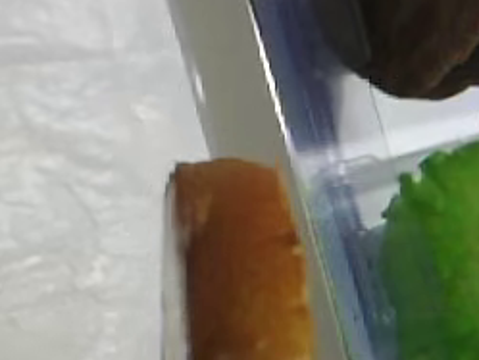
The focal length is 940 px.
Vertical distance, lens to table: 9 inches
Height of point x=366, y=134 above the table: 0 inches
